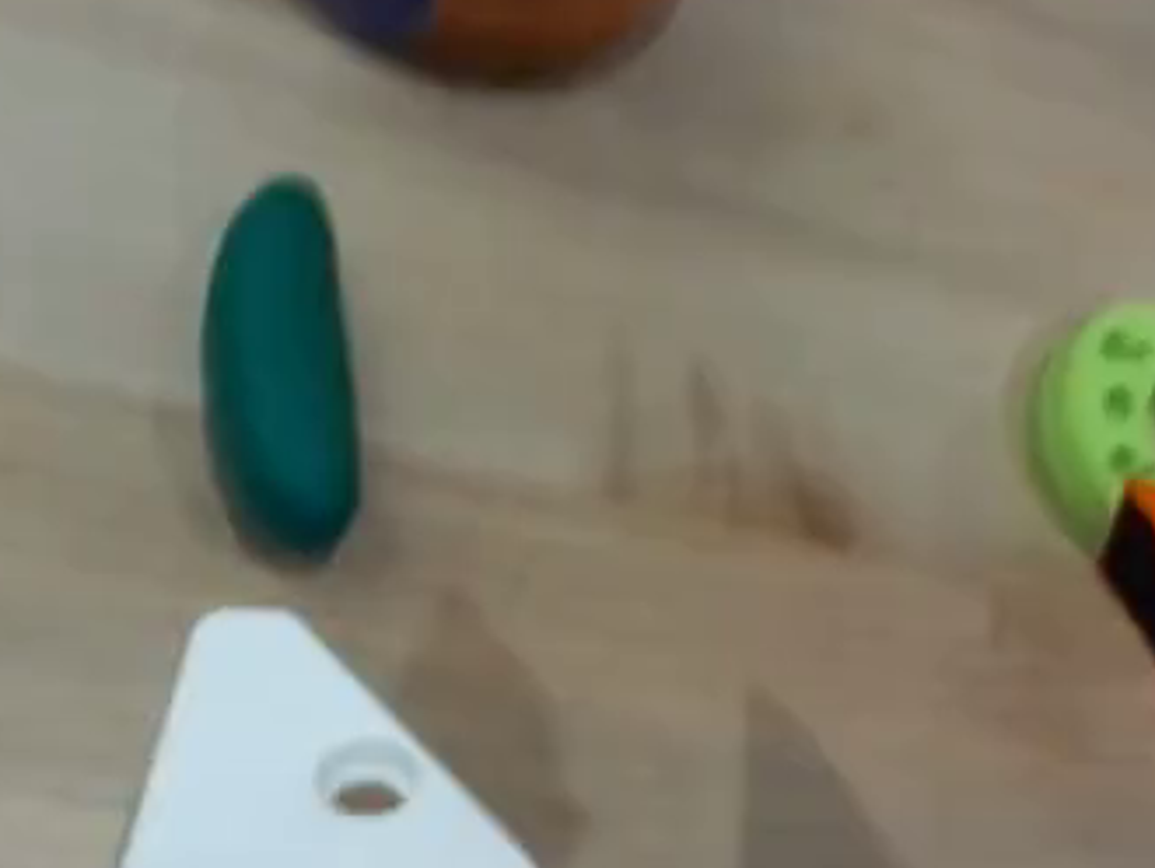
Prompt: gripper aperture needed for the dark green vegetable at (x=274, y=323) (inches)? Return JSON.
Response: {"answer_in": 1.2}

